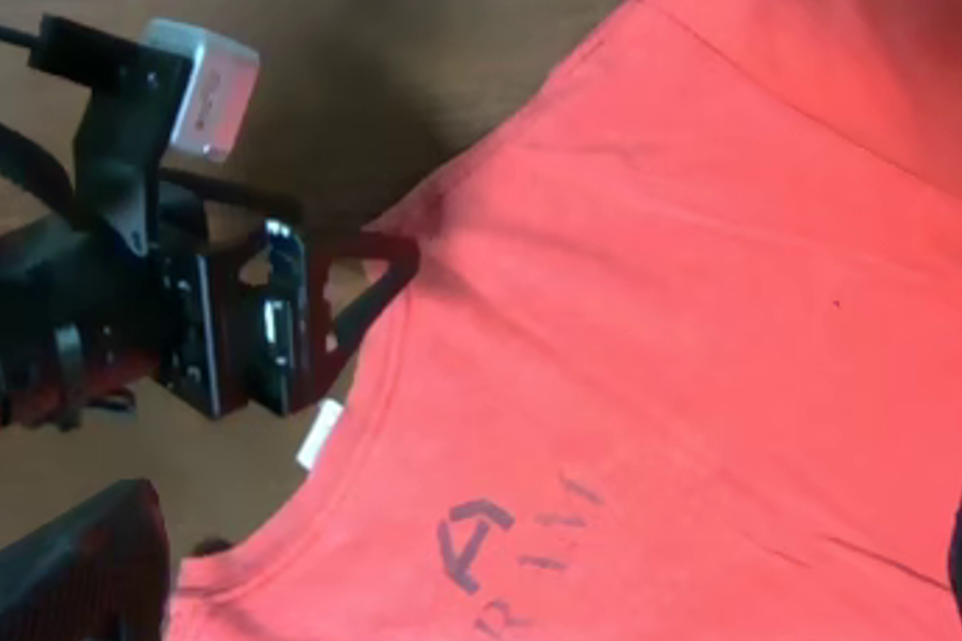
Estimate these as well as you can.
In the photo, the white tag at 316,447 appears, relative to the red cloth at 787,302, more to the left.
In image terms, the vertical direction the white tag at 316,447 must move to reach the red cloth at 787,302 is up.
